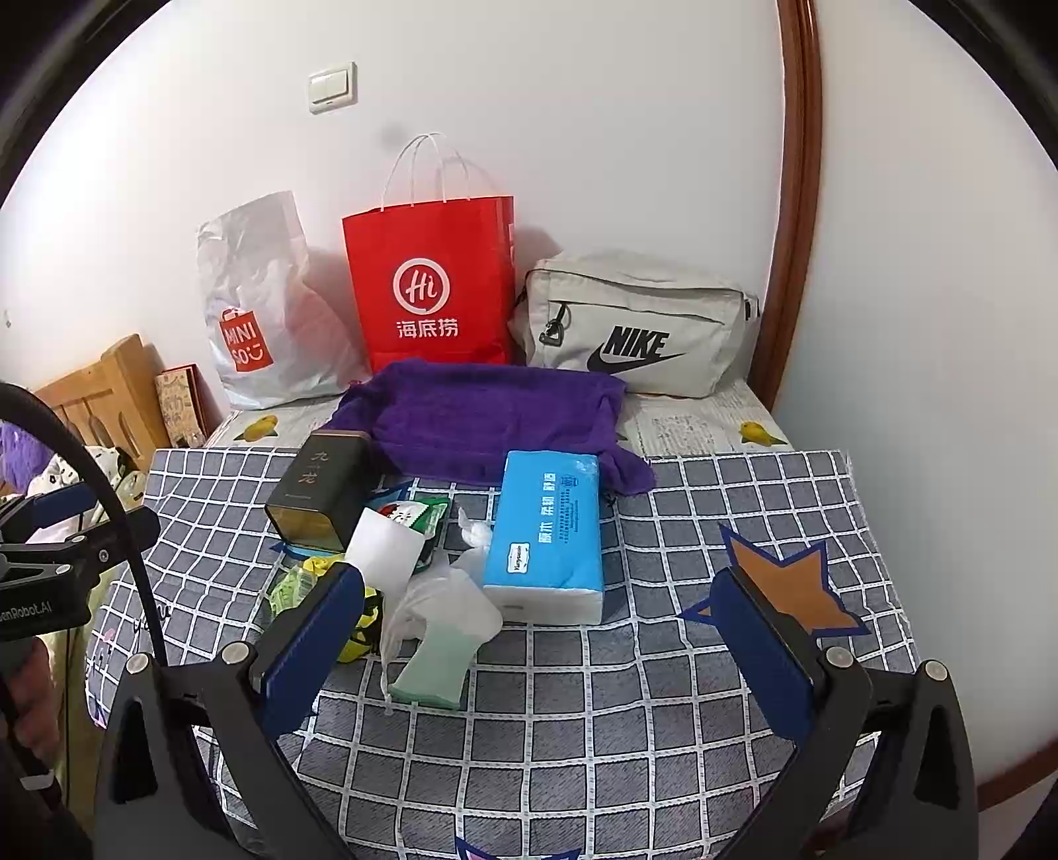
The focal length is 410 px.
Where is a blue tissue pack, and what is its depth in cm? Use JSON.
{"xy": [545, 554], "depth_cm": 30.0}
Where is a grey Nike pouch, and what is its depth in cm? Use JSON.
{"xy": [666, 327], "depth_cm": 54.7}
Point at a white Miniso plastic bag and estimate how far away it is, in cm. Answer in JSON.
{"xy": [281, 344], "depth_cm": 48.8}
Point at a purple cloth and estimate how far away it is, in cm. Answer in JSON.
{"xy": [446, 422], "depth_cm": 53.0}
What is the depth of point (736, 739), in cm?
21.2
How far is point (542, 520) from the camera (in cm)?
32.6
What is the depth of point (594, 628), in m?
0.308
